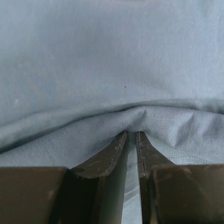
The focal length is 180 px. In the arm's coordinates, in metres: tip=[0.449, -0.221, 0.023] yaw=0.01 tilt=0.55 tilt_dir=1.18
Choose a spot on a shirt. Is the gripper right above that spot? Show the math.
Shirt: at (129, 61)
Spot straight below the gripper: (131, 134)
Gap right in the image ≈ 0.001 m
Gap up in the image ≈ 0.058 m
Image right, in the arm's axes = (cos(yaw), sin(yaw)) = (cos(0.01), sin(0.01)) = (1.000, 0.010)
Image up, in the arm's axes = (-sin(yaw), cos(yaw)) = (-0.010, 1.000)
Move = gap right · image right + gap up · image up = 0.001 · (1.000, 0.010) + 0.058 · (-0.010, 1.000) = (0.000, 0.058) m
New position = tip + move = (0.449, -0.221) + (0.000, 0.058) = (0.449, -0.163) m
Distance to move = √(0.000² + 0.058²) = 0.058 m
Lined up (within 0.02 m)? 0.058 ≥ 0.02, so no
